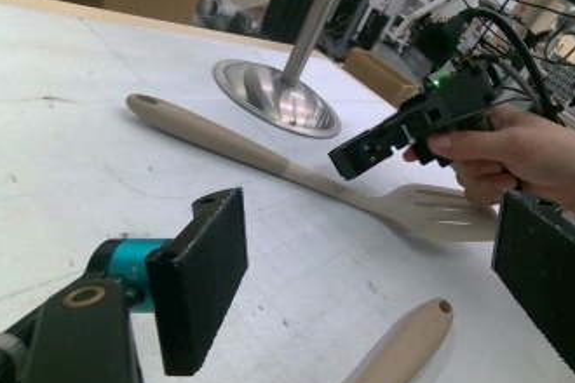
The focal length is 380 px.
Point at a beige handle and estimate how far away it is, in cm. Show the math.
Position in the image: (422, 328)
Endpoints: (385, 346), (417, 372)
Apparent span = sqrt((417 - 385)**2 + (372 - 346)**2) = 41 px
Real span ~ 2.1 cm
Depth = focal length * real span / apparent span = 380 * 2.1 / 41 = 19.5 cm
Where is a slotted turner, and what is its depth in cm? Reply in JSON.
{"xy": [432, 211], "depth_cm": 31.6}
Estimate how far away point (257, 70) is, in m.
0.419
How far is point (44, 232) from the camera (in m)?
0.164
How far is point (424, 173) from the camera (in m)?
0.459
